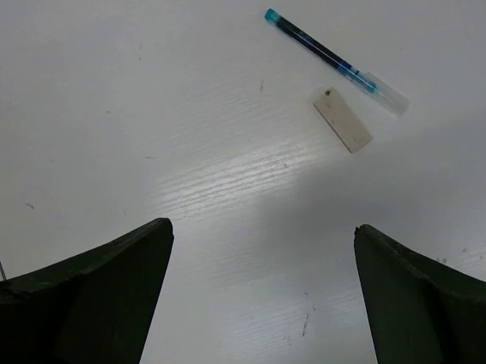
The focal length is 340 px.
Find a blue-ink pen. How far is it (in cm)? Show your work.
Location: (382, 94)
Edge pixels: (267, 11), (404, 109)
Apparent span = sqrt((404 - 267)^2 + (109 - 11)^2) = 168 px
Physical span: about 14.1 cm
Distance from the camera = focal length * physical span / apparent span = 340 * 14.1 / 168 = 28.5 cm
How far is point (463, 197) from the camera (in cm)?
27.9
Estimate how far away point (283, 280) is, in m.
0.295
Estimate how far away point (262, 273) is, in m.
0.297
